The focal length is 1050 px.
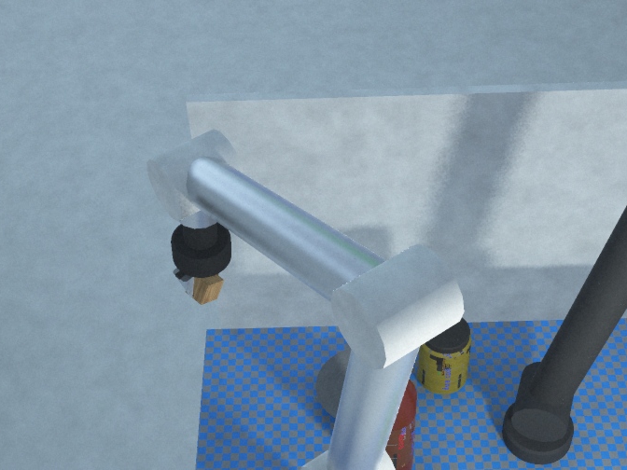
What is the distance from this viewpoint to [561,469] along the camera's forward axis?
1632 millimetres

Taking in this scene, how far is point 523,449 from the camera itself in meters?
1.622

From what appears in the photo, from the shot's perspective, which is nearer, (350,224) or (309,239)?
(309,239)

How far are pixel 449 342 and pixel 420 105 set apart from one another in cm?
39.8

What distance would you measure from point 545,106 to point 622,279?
50.8cm

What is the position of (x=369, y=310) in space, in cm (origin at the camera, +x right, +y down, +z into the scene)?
(5.2, 7.0, 98.4)

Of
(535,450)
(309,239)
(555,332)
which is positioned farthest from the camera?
(555,332)

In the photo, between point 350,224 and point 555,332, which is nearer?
point 555,332

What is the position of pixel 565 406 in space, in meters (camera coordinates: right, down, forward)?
(0.376, 0.255, 1.569)

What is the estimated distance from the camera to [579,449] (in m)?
1.655

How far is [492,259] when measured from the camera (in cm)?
203.0

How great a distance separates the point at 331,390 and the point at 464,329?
0.802 ft

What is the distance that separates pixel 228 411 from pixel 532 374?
1.625ft

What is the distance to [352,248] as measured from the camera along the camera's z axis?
1.084 metres

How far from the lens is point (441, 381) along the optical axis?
1.703 metres

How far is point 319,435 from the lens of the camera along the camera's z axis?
5.546ft

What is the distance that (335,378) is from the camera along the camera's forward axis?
5.758ft
